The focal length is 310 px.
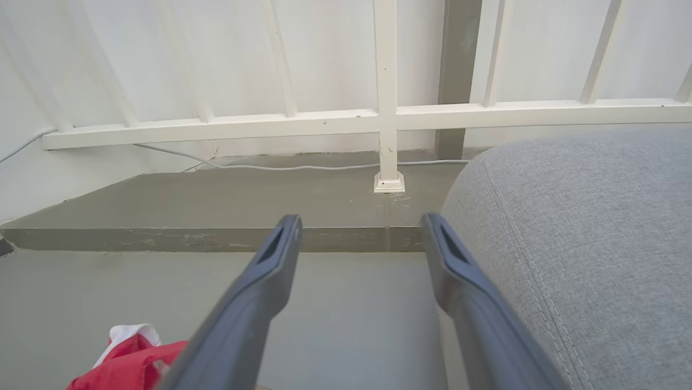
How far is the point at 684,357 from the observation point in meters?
0.13

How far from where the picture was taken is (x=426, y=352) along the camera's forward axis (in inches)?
18.40

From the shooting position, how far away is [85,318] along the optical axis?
58.9cm

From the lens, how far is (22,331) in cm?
57.2

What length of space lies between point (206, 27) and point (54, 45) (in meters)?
0.33

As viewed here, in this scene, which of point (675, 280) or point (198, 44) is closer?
point (675, 280)

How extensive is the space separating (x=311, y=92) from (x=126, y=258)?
24.40 inches

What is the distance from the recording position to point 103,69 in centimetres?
62.1

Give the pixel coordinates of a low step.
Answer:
(201, 205)

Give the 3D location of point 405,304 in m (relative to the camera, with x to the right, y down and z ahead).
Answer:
(0.108, 0.197, 0.539)

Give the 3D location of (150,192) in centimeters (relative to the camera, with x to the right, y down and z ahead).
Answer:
(-51.9, -0.7, 80.5)

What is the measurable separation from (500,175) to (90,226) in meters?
0.86

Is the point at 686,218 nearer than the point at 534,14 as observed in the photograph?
Yes

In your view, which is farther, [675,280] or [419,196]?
[419,196]

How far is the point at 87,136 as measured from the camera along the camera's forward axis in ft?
2.30

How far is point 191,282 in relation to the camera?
2.078ft

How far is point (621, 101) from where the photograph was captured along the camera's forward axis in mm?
552

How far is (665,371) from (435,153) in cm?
74.7

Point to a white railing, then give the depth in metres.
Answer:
(387, 118), 0.606 metres
